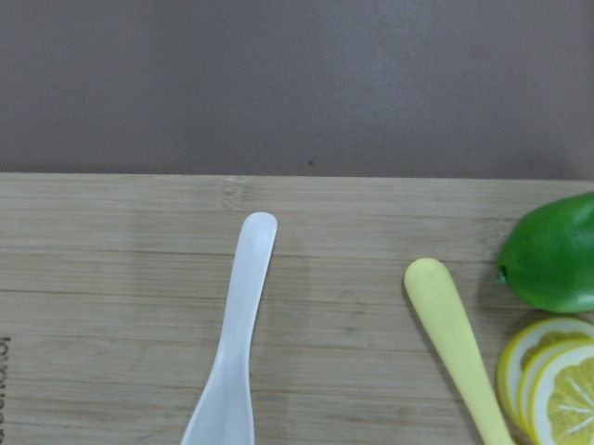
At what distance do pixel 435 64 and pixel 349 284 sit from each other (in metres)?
0.13

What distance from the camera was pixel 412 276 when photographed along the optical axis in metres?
0.21

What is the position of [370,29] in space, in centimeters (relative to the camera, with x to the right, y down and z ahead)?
(4.1, -10.9, 24.4)

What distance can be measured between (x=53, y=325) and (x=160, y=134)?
0.12m

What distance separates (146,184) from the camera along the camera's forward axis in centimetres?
22.7

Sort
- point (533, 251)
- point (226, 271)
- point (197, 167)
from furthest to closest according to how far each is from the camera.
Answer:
point (197, 167) → point (226, 271) → point (533, 251)

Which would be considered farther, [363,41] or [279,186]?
[363,41]

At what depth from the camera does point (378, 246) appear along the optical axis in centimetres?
21.7

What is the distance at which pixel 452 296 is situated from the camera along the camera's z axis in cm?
20.3

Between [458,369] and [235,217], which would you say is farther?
[235,217]

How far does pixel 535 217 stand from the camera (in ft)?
0.59

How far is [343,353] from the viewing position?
0.700 feet

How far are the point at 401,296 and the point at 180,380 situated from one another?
0.12 metres

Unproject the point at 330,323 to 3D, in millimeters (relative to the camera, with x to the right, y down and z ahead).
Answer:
(16, 51, 215)

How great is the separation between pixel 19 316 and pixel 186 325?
0.293 feet

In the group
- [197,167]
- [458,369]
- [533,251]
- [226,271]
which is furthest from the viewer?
[197,167]

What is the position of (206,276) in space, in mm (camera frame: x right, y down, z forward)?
(-47, 29, 221)

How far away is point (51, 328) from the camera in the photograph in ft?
0.73

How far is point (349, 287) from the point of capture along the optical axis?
21.6 centimetres

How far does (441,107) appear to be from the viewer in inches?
9.32

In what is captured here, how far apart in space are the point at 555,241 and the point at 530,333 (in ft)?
0.18

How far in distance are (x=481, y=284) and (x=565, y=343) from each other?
0.141 feet

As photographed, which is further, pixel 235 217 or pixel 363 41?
pixel 363 41
